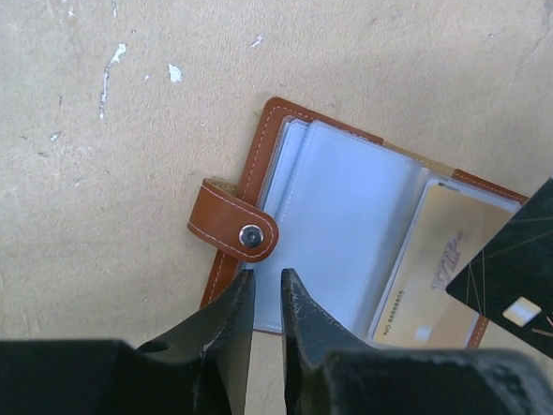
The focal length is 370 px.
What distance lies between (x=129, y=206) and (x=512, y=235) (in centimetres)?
15.1

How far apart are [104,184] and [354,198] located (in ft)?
0.35

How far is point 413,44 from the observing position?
170 millimetres

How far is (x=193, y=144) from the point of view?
0.16 m

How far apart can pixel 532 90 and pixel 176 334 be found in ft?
0.69

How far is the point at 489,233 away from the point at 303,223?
0.340 feet

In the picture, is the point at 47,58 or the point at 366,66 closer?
the point at 47,58

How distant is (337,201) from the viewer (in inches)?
6.38

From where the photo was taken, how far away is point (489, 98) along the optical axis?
18.3 cm

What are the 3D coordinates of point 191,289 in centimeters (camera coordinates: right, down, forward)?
(-3.9, 3.7, 16.8)

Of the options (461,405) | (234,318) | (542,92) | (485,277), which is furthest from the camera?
(542,92)

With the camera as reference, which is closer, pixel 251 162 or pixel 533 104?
pixel 251 162

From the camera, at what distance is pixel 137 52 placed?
0.15m

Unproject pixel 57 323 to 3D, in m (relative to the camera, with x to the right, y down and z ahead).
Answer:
(-0.095, 0.050, 0.158)

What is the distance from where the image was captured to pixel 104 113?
14.8 cm

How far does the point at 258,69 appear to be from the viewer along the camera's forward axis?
15.8cm

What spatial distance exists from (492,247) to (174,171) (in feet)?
0.43

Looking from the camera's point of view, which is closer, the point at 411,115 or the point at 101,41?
the point at 101,41

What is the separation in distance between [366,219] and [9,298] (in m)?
0.16

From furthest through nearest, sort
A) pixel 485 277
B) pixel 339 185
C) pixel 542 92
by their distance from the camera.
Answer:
1. pixel 542 92
2. pixel 339 185
3. pixel 485 277

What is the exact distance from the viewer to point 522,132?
191 millimetres

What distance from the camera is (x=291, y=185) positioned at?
0.514 feet

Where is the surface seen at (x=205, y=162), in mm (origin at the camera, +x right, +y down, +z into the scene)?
(-31, -19, 160)
